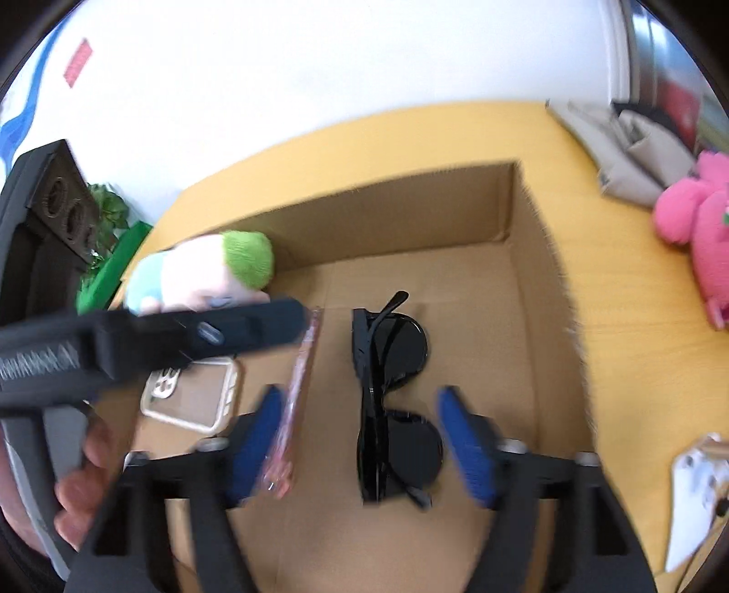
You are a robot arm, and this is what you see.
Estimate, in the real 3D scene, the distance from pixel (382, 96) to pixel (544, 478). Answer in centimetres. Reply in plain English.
It's about 67.4 cm.
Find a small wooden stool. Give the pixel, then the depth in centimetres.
I can't find the small wooden stool in this picture.
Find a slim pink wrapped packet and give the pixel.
(296, 410)
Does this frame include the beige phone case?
Yes
